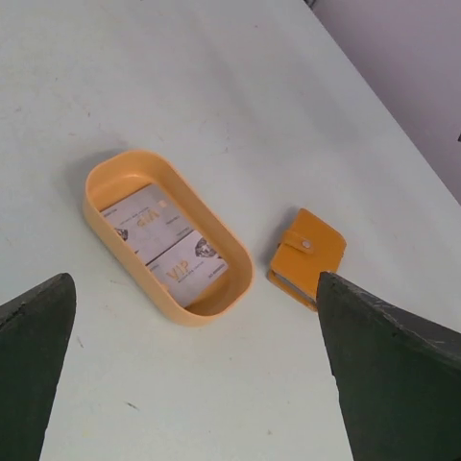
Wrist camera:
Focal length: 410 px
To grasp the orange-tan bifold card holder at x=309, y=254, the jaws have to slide right.
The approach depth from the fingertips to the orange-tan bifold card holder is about 20.0 cm.
